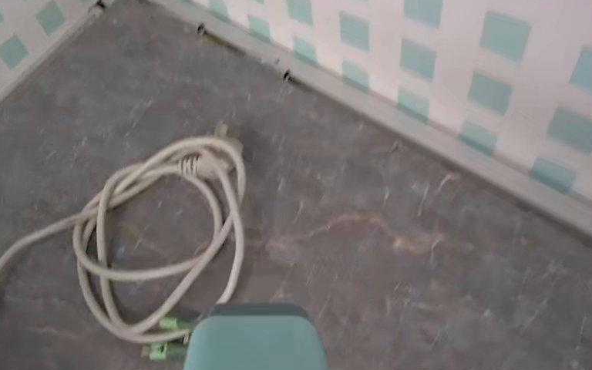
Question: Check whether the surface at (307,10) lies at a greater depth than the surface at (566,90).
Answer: Yes.

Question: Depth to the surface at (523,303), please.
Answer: 35.1 cm.

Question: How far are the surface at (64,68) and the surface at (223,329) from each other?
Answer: 51.7 cm.

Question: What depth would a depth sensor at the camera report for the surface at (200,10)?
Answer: 57.1 cm.

